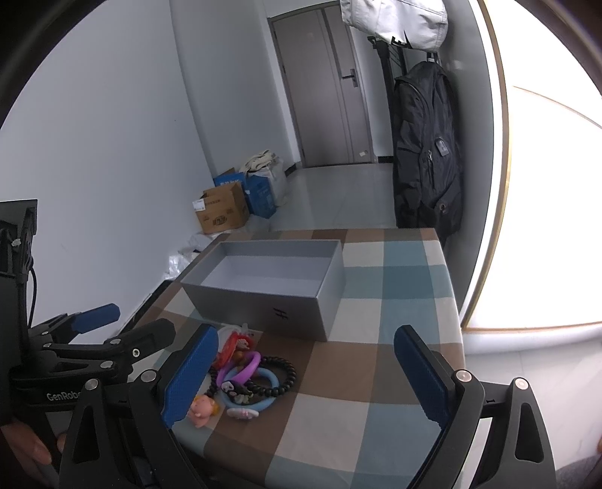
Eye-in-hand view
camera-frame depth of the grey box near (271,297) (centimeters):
21.1
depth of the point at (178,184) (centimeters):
111.0
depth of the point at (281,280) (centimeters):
32.6
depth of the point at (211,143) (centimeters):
133.8
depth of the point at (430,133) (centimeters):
36.8
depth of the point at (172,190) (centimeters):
108.2
